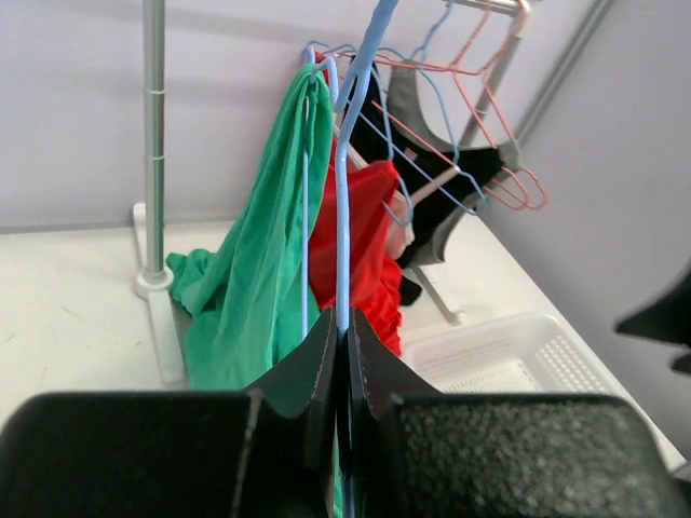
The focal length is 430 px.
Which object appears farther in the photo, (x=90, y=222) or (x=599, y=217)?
(x=599, y=217)

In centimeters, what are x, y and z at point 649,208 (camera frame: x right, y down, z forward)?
(58.9, -11.1, 81.8)

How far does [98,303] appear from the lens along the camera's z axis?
0.652 m

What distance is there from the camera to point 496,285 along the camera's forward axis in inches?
37.44

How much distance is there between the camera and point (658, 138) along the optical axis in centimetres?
79.2

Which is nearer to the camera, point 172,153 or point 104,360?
point 104,360

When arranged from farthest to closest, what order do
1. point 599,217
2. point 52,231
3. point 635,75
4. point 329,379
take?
point 599,217 → point 635,75 → point 52,231 → point 329,379

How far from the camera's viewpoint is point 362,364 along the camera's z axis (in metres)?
0.092

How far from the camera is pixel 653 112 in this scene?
79.3cm

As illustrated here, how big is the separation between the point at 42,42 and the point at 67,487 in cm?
71.9

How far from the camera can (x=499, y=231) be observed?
115.3 cm

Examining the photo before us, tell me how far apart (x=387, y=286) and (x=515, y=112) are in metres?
0.565

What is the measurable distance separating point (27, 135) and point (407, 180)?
1.931ft

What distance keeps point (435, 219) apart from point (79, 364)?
581mm

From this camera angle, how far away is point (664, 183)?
79.1 centimetres

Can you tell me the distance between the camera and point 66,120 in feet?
2.077

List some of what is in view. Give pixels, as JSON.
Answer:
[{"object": "blue hanger", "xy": [343, 216]}]

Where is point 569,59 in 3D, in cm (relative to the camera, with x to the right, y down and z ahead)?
(48.2, -44.8, 91.1)
